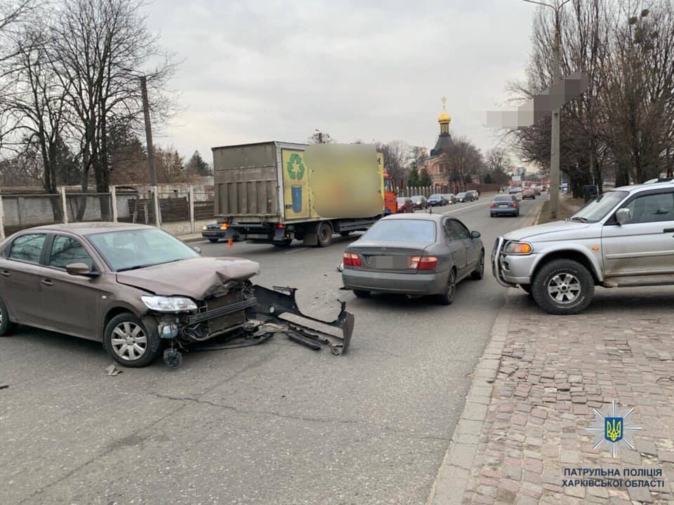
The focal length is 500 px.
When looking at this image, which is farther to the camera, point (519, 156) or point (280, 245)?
point (519, 156)

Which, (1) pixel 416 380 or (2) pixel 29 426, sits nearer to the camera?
(2) pixel 29 426

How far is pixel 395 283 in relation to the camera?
7559 mm

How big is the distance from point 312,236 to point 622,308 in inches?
439

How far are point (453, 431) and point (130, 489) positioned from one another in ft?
7.46

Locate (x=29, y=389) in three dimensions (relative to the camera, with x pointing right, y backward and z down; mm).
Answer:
(-2934, -4789, 1308)

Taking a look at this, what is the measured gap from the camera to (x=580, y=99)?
1083 inches

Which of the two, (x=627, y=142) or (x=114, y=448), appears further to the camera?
(x=627, y=142)

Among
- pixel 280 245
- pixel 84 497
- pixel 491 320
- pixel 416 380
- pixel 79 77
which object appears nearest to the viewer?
pixel 84 497

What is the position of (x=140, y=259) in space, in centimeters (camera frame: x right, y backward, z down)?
(-232, -591, 8)

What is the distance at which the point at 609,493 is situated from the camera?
2932mm

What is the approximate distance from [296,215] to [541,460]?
1319 cm

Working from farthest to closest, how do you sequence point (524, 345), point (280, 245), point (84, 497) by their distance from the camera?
point (280, 245) > point (524, 345) > point (84, 497)

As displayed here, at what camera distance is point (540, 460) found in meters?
3.30

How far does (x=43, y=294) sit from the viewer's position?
593cm

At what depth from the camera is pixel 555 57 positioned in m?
20.0

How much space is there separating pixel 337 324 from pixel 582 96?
25615 mm

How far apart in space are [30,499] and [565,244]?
6.72m

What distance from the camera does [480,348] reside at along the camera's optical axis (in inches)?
231

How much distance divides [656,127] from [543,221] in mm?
6253

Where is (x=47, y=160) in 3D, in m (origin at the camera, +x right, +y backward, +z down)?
(-14.89, -25.84, -4.71)

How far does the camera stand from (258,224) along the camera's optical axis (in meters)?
15.7

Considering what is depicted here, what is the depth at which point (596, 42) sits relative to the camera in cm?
2675
